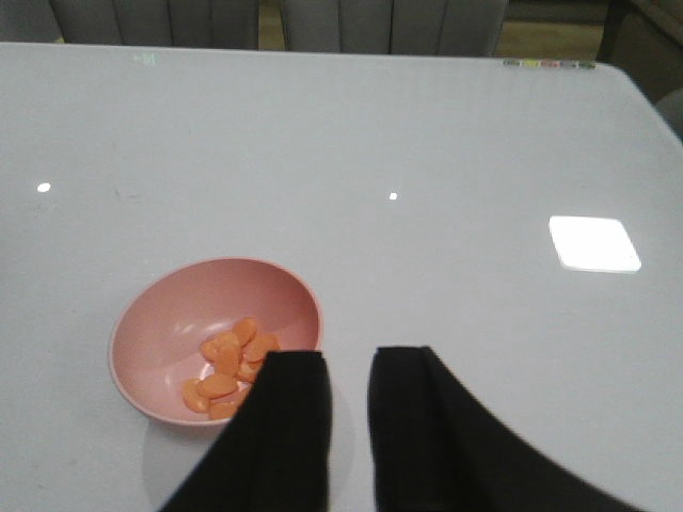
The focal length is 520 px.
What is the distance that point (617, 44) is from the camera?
59.45 inches

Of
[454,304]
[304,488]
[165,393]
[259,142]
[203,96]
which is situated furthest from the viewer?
[203,96]

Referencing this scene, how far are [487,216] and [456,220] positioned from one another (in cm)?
3.2

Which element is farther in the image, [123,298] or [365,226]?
[365,226]

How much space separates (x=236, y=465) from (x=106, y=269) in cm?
43.2

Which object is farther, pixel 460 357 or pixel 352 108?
pixel 352 108

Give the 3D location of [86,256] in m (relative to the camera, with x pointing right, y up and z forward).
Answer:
(-0.227, -0.012, 0.477)

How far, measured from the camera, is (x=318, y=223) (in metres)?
0.51

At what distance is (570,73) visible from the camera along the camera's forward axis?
771mm

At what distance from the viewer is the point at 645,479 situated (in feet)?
1.09

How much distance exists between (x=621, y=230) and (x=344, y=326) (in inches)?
11.59

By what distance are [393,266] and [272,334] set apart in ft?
0.44

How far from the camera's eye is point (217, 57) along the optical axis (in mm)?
811

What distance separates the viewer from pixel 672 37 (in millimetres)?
1256

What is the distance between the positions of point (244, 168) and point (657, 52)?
1214mm

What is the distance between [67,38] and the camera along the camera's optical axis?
123.5cm

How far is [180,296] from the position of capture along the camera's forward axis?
0.39 m

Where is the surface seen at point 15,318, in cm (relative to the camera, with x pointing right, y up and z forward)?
(-25.8, -6.0, 42.4)

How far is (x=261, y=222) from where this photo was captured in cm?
51.4

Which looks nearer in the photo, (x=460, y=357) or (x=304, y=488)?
(x=304, y=488)

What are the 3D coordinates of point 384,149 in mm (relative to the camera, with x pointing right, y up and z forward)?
(54, 110, 615)

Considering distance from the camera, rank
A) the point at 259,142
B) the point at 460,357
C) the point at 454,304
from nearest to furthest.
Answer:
the point at 460,357 < the point at 454,304 < the point at 259,142

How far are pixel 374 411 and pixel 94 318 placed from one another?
38.6 cm
